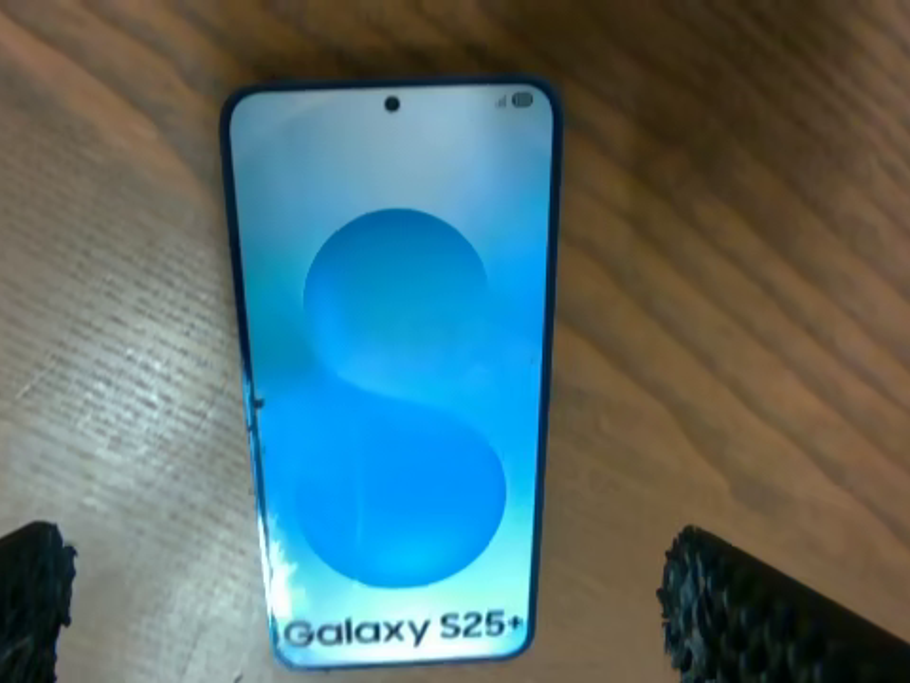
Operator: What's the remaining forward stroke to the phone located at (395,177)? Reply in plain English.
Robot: Something like 7.1cm.
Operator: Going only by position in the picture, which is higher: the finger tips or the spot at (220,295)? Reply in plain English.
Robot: In the picture, the spot at (220,295) appears higher than the finger tips.
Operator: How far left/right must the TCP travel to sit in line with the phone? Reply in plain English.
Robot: 0.6cm to the right, roughly.
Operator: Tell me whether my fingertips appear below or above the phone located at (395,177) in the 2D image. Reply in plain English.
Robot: The fingertips appear below the phone located at (395,177) in the 2D image.
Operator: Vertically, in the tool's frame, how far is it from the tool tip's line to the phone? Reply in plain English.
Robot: Estimate: 4.4cm up.
